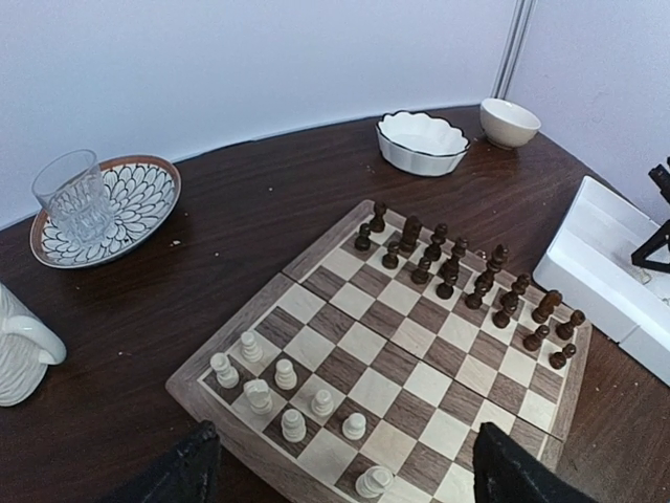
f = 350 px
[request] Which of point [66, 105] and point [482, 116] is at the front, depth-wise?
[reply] point [66, 105]
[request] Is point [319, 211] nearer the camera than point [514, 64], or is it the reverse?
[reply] point [319, 211]
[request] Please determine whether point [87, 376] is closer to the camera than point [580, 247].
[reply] yes
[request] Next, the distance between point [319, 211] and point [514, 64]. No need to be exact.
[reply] 67 cm
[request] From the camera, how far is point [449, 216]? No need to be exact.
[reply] 43 cm
